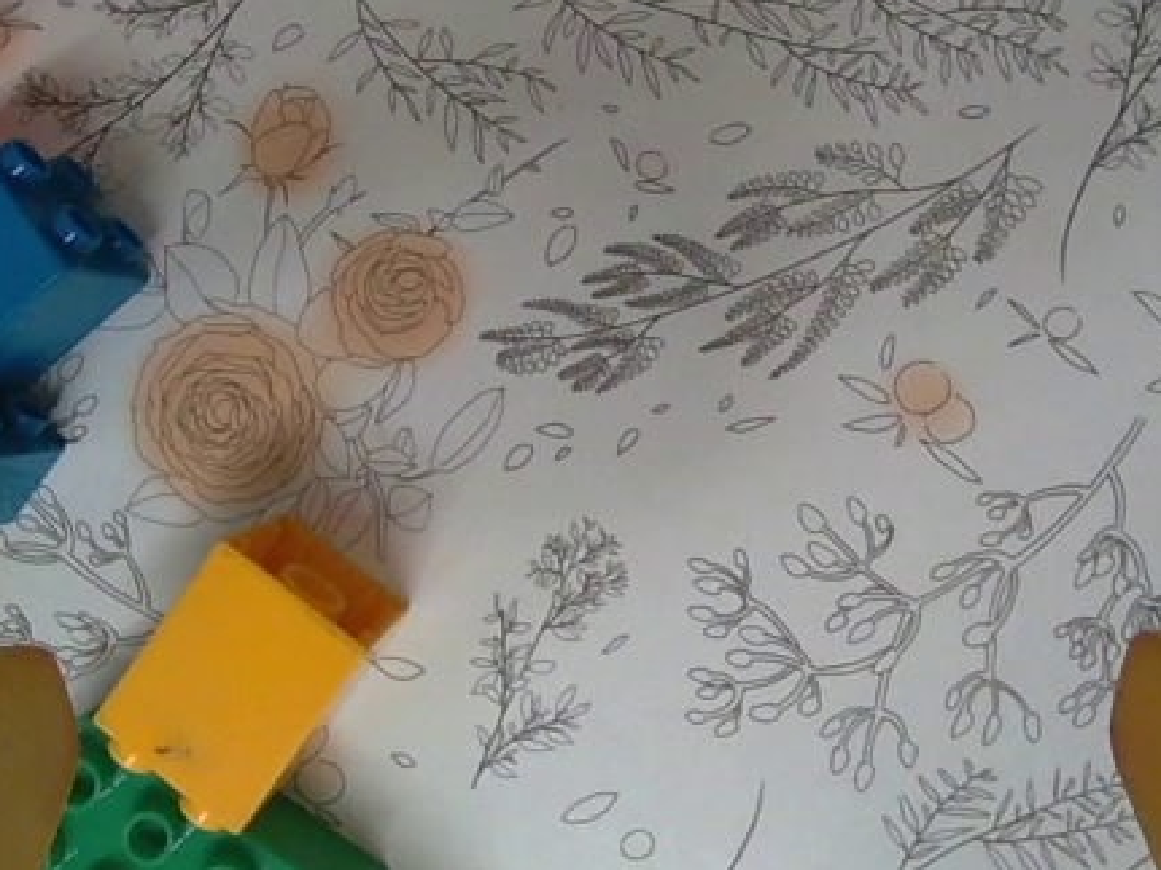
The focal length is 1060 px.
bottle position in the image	bottle not visible
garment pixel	not in view
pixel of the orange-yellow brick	(251, 672)
